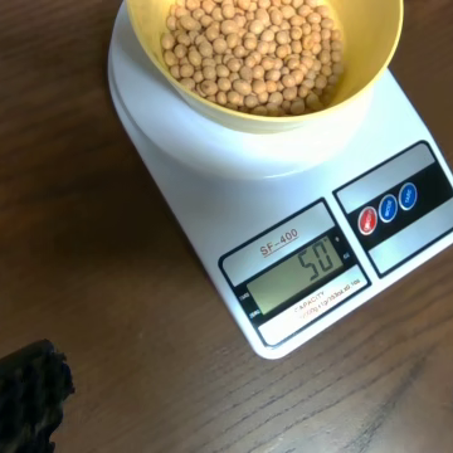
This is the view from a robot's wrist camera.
**Question:** need to line up on the pale yellow bowl located at (379, 24), how much each way
Reply in plain English.
**Answer:** Shift it 5.3 centimeters to the right and 7.4 centimeters up.

**Question:** What's the spacing between the jaw tips and the white digital scale located at (308, 234)? Reply in plain English.
**Answer:** I estimate 13.1 centimeters.

**Question:** How far ahead of your fingertips is the pale yellow bowl located at (379, 24), counting only the way the gripper faces? Reply in plain English.
**Answer:** 14.1 centimeters or so.

**Question:** how far forward must the claw go to be level with the display located at (311, 264)
Reply in plain English.
**Answer:** Something like 11.8 centimeters.

**Question:** how much left or right till im lined up with the display located at (311, 264)
Reply in plain English.
**Answer:** 2.4 centimeters to the right, more or less.

